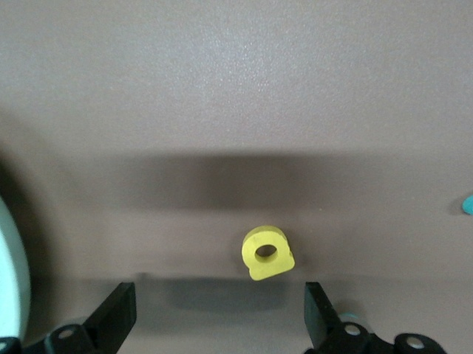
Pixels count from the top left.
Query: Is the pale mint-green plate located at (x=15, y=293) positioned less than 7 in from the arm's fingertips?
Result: yep
